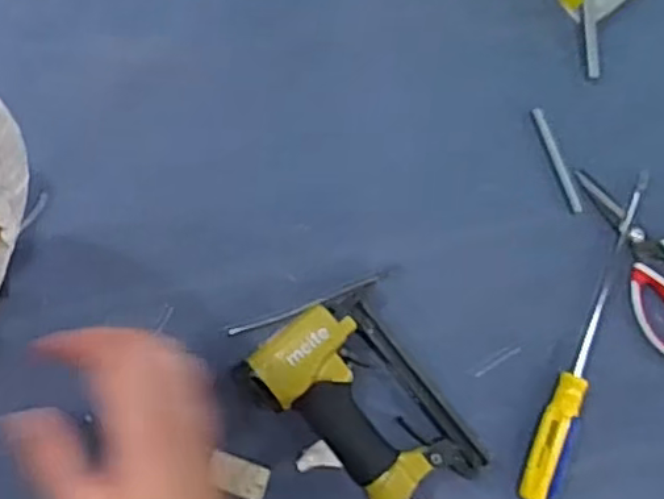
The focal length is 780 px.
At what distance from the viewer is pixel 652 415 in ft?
2.406

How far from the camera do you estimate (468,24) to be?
29.44 inches

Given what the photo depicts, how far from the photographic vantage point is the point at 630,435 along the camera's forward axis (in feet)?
2.361

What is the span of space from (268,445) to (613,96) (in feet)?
1.511

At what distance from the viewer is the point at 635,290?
2.435ft

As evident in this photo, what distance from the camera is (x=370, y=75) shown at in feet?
2.444

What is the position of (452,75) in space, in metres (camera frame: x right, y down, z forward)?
(0.110, -0.166, 0.748)

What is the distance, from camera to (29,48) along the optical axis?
2.224 feet

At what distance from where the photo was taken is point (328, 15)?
742 mm

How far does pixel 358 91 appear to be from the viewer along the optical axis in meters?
0.745

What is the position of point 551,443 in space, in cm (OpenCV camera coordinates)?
(18.2, 16.4, 69.6)

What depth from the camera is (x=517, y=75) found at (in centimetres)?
74.5

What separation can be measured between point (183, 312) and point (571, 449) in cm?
35.3

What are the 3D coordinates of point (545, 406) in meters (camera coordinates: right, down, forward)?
(0.182, 0.136, 0.714)

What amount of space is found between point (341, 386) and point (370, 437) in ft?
0.161
